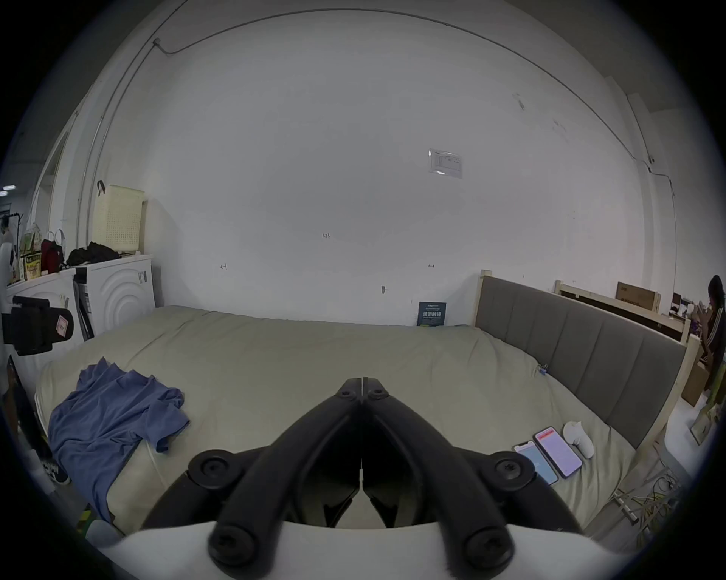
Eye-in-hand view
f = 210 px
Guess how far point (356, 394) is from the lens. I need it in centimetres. Approx. 9.2 cm.
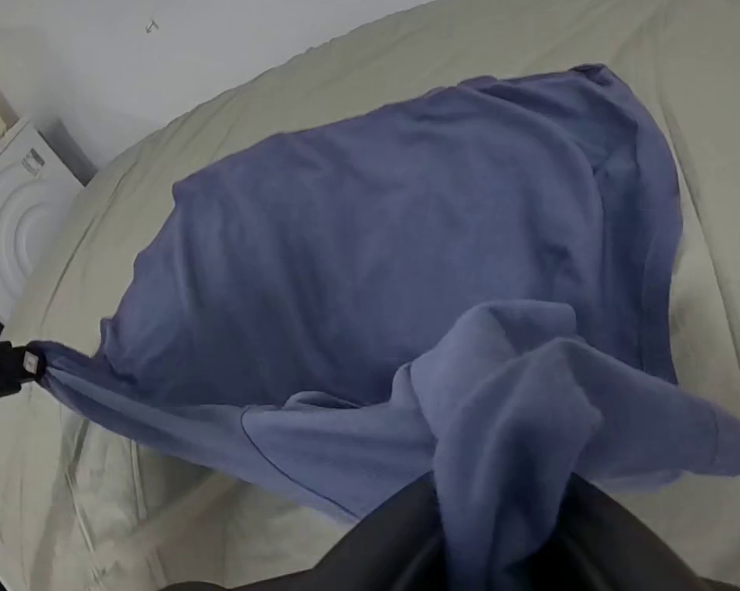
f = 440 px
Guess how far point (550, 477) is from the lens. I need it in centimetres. Approx. 8.3 cm.
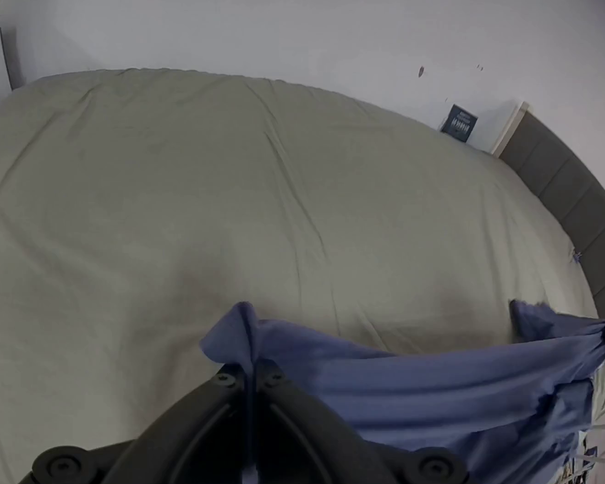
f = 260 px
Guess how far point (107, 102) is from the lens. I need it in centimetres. Approx. 40.1 cm.
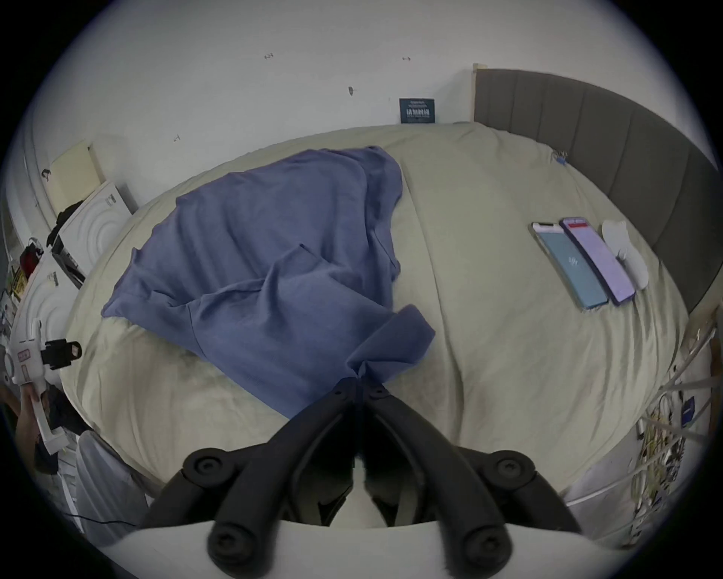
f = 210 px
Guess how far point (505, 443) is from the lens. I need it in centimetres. Approx. 10.2 cm.
